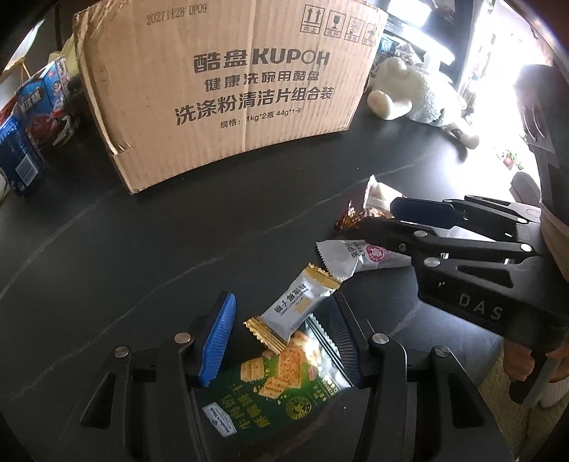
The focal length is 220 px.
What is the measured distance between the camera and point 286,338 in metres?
0.11

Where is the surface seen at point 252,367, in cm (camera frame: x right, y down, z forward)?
(-1.5, 6.5, 10.0)

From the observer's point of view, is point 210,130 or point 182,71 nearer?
point 182,71

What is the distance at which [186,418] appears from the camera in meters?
0.04

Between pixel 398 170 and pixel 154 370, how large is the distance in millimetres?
265

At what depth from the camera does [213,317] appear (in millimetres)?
94

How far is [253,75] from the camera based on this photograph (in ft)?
0.38

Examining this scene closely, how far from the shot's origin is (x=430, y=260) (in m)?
0.07

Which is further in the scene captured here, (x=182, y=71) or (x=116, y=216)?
(x=116, y=216)

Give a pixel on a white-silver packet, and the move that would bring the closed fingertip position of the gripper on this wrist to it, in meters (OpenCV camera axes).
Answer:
(350,259), offset (0.043, -0.023, 0.003)

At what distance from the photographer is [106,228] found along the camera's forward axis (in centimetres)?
13.2

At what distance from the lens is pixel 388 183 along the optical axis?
196 millimetres

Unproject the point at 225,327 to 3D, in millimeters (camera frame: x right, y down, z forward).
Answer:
(-28, 43, 100)

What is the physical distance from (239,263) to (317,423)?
0.11 meters

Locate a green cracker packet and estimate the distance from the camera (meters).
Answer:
[277, 377], 0.099 meters

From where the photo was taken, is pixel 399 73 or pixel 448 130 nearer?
pixel 399 73

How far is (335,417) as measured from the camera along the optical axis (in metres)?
0.10

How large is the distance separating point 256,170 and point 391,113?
0.23 m

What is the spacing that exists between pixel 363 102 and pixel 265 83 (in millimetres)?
250
